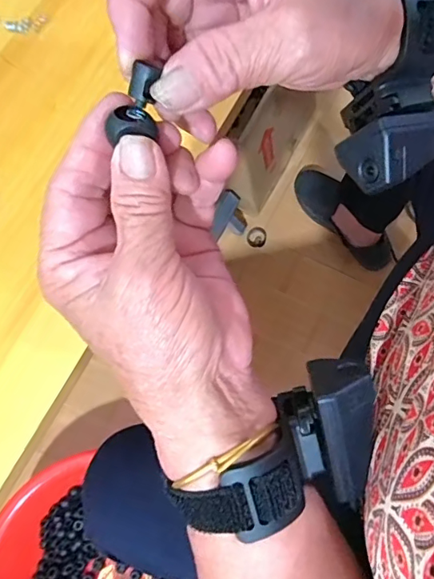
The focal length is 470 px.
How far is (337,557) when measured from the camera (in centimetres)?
21.4

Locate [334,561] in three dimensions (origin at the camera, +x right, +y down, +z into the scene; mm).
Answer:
(59, 128, 210)

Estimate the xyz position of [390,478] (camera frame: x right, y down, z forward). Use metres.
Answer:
(0.078, 0.082, 0.189)

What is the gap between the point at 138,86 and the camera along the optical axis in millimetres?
174

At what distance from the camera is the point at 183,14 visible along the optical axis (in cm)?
18.5

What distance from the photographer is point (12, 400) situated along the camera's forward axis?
0.361 meters

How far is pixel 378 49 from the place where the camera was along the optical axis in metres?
0.175

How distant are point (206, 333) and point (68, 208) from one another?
0.070 m

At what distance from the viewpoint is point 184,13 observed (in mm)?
185

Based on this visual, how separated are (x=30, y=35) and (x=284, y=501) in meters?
0.422

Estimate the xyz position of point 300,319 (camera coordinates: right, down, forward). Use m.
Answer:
(0.164, 0.055, 0.813)

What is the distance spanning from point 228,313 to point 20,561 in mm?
747

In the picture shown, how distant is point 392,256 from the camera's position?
772 millimetres

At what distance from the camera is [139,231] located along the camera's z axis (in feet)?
0.580

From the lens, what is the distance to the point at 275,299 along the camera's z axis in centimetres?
83.3
